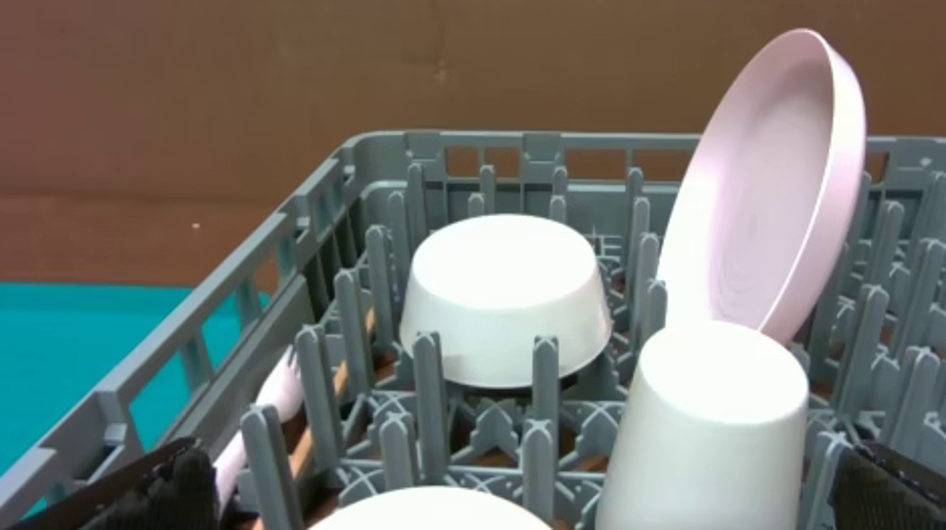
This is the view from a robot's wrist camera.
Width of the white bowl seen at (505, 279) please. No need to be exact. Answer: ~10 centimeters
